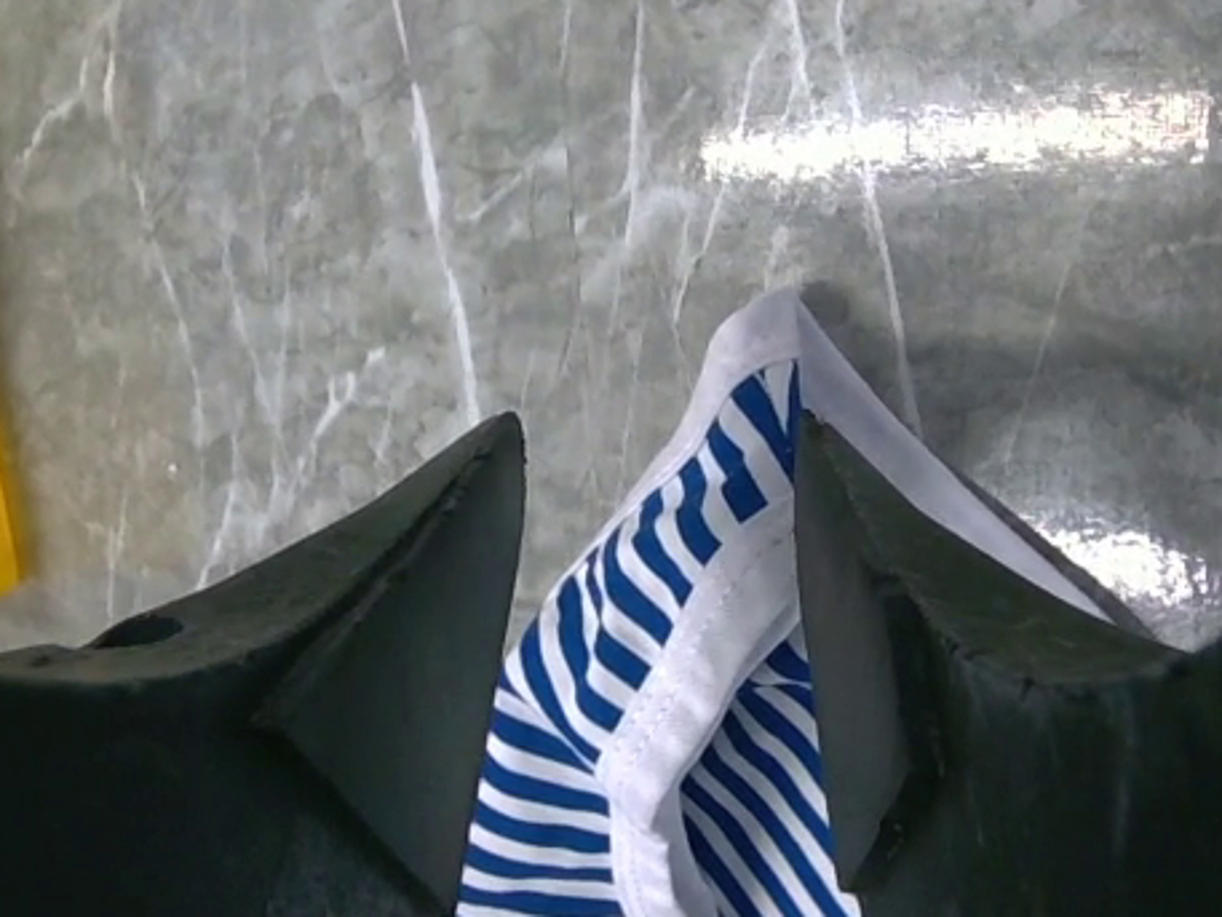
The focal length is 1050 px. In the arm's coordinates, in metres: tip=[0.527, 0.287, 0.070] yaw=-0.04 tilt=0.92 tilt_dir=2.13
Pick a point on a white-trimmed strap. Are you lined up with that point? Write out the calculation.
White-trimmed strap: pixel (699, 747)
Spot straight below the gripper: (797, 392)
Error right in the picture: about -0.012 m
Error up in the picture: about -0.066 m
Picture right, in the arm's axes = (cos(yaw), sin(yaw)) = (cos(-0.04), sin(-0.04)) = (0.999, -0.040)
Picture up, in the arm's axes = (-sin(yaw), cos(yaw)) = (0.040, 0.999)
Move = error right * picture right + error up * picture up = -0.012 * (0.999, -0.040) + (-0.066) * (0.040, 0.999) = (-0.015, -0.065) m
Target = tip + move = (0.527, 0.287) + (-0.015, -0.065) = (0.512, 0.222) m
Length of the move = sqrt((-0.015)^2 + (-0.065)^2) = 0.067 m
Lined up (within 0.02 m)? 0.067 >= 0.02, so no
